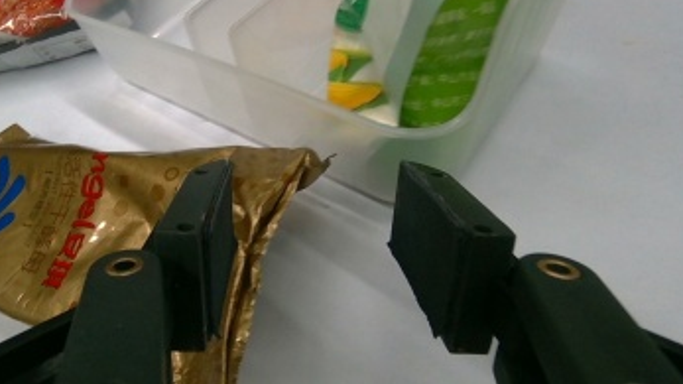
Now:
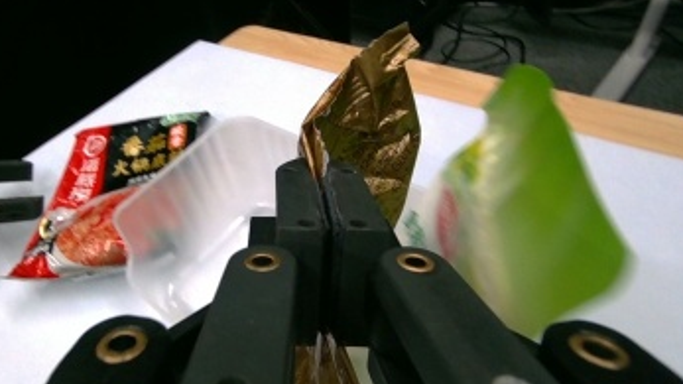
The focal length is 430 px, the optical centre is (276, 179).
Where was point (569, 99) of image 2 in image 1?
out of view
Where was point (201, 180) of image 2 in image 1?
out of view
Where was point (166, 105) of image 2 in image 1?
out of view
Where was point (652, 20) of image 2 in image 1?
out of view
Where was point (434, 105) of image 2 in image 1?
out of view
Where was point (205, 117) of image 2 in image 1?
out of view
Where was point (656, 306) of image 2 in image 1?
out of view
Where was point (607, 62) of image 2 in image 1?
out of view
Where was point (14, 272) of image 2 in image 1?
out of view
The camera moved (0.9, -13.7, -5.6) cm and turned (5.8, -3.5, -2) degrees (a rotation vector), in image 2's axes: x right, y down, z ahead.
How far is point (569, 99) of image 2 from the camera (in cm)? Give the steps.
Same point in image 1: out of view, so can't triangulate
Depth by eye ≈ 41.9 cm
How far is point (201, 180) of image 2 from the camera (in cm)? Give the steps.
Same point in image 1: out of view, so can't triangulate
Depth by eye ≈ 33.0 cm
